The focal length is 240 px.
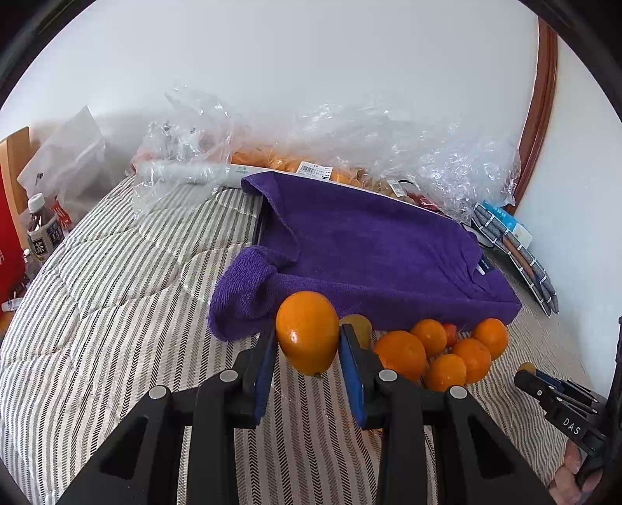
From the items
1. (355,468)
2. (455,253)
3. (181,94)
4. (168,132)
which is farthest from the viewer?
(455,253)

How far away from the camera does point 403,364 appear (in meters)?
0.14

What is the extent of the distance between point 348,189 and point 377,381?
0.30 meters

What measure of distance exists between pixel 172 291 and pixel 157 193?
122 millimetres

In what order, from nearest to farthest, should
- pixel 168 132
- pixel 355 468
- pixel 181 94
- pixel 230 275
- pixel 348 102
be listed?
1. pixel 355 468
2. pixel 230 275
3. pixel 181 94
4. pixel 168 132
5. pixel 348 102

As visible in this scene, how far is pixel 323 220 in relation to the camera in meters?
0.29

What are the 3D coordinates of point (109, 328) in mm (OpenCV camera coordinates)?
(-143, 43, 124)

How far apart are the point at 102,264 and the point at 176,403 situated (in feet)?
0.60

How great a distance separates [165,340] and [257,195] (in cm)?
24.2

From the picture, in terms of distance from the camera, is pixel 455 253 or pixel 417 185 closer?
pixel 455 253

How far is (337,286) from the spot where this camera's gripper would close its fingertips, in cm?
4.3

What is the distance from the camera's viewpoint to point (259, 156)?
38.0 centimetres

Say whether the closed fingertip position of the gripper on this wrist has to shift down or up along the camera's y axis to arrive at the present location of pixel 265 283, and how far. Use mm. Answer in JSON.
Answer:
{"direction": "up", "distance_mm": 26}

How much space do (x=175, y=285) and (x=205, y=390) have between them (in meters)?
0.13

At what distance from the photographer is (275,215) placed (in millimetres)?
245

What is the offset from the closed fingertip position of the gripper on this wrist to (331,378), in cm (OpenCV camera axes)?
(1.6, 3.8, 1.6)

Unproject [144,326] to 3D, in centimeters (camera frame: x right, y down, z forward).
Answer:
(-11.5, 4.0, 13.7)

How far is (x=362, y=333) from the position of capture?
6.10 inches

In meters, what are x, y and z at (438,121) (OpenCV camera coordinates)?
(0.286, -0.326, 0.390)

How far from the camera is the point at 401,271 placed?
25.1cm

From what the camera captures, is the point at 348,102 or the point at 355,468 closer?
the point at 355,468

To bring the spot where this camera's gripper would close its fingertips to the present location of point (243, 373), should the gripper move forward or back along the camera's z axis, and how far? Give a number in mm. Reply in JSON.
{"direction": "back", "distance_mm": 54}

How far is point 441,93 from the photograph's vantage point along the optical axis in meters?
0.36

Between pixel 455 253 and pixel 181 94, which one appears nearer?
pixel 181 94

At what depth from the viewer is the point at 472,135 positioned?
0.34m

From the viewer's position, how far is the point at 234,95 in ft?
1.14

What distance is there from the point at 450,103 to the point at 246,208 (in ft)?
1.67
